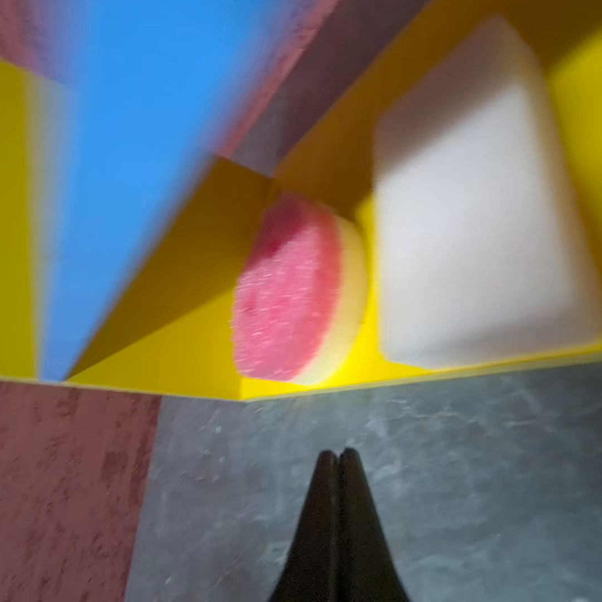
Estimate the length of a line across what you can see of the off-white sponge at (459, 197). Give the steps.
Real span ≈ 7.3 cm
Edges: (373, 216), (569, 174)
Span in the image = √((569 - 373)² + (216 - 174)²) = 200 px
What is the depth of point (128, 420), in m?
0.57
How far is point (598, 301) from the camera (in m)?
0.10
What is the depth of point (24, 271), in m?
0.24
